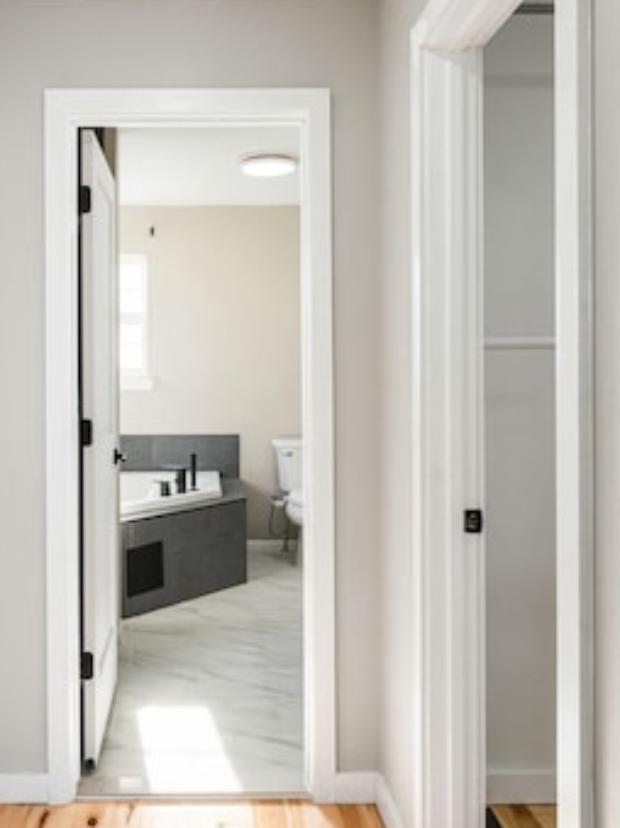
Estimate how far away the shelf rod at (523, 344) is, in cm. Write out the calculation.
Opposite edges: (483, 343), (554, 343)
True size ≈ 20.7 cm
Apparent size = 554 - 483 = 71 px
Focal length ≈ 900 px
Distance = focal length * true size / apparent size = 900 * 20.7 / 71 = 262.4 cm
